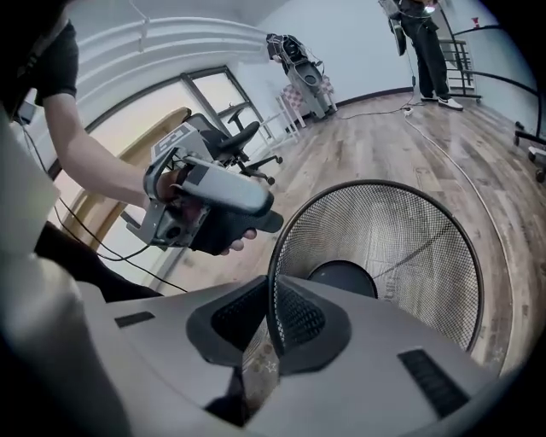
how far is pixel (327, 125) from pixel (209, 198) in real life
Answer: ~1.975 m
Please report the distance between the lens and pixel (201, 224).
Answer: ~0.137 m
Quick one: depth of pixel (220, 157)?
Answer: ~0.853 m
Determine whether pixel (218, 138) is located at a distance greater than 2 m from the camera.
Answer: no
